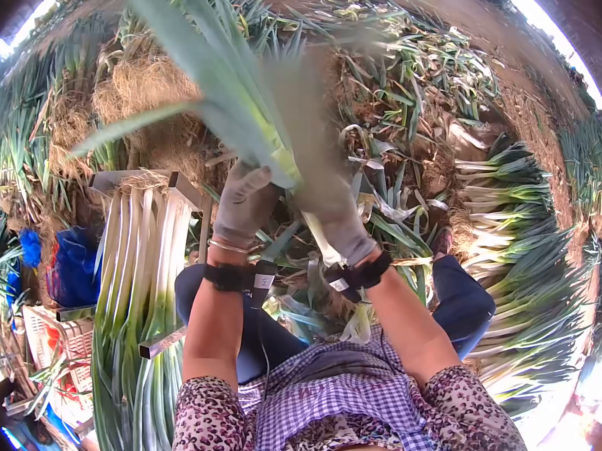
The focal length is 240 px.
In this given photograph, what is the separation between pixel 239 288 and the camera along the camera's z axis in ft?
1.016

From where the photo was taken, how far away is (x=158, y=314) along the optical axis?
41.3 centimetres

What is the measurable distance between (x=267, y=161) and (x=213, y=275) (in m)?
0.164

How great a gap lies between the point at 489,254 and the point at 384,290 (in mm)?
894

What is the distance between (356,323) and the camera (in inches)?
21.22

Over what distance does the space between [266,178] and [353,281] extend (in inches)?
7.59

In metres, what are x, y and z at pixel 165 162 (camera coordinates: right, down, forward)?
(-0.453, -0.212, 0.676)

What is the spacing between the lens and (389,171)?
0.875 m

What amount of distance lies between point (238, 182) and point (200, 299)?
16.1 centimetres

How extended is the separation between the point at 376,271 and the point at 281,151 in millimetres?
208

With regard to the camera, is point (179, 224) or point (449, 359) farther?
point (179, 224)

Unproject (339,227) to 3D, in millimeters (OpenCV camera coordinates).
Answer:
(51, 3, 307)

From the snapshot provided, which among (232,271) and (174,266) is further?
(174,266)

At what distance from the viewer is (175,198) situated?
49.0 centimetres

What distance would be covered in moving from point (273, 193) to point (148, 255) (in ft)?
1.212

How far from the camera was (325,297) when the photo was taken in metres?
0.634

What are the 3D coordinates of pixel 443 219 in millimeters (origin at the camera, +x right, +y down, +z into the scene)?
(605, -28, 874)

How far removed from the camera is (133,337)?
361 millimetres

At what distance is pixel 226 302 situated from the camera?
0.291m

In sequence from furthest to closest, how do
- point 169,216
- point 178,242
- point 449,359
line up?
1. point 178,242
2. point 169,216
3. point 449,359

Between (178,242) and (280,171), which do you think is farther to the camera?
(178,242)

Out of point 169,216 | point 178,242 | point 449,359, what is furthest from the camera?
point 178,242

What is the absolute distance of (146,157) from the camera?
2.178 feet
